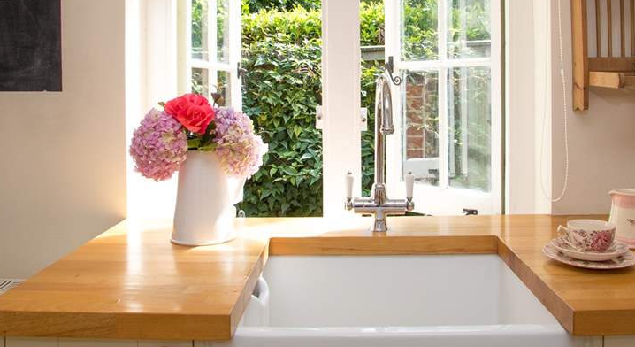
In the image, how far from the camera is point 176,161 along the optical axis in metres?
1.41

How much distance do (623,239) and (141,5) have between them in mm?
1417

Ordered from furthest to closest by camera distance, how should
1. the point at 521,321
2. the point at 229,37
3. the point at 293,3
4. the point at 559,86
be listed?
1. the point at 293,3
2. the point at 229,37
3. the point at 559,86
4. the point at 521,321

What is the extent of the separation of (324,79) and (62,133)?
73 centimetres

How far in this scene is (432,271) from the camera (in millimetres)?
1538

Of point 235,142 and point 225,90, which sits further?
point 225,90

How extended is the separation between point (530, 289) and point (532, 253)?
0.12 meters

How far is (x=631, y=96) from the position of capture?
1658 millimetres

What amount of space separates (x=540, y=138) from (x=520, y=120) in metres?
0.08

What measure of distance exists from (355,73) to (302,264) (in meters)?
0.61

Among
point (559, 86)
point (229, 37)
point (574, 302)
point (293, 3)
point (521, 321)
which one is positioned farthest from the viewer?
point (293, 3)

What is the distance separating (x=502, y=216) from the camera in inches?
68.1

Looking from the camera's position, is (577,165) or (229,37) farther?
(229,37)

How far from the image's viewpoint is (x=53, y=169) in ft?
5.95

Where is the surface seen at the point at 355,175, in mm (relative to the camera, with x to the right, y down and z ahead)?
(108, 5, 1771)

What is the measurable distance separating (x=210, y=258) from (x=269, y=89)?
2.81 meters

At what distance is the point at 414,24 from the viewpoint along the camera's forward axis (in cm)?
201

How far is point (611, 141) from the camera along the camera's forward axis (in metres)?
1.67

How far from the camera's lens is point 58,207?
1.82 m

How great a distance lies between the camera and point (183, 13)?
6.41ft

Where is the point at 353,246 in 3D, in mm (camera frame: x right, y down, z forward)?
(88, 174, 1550)

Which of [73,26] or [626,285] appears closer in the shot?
[626,285]

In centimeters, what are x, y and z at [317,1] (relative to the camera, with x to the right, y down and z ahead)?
(0, -132, 486)
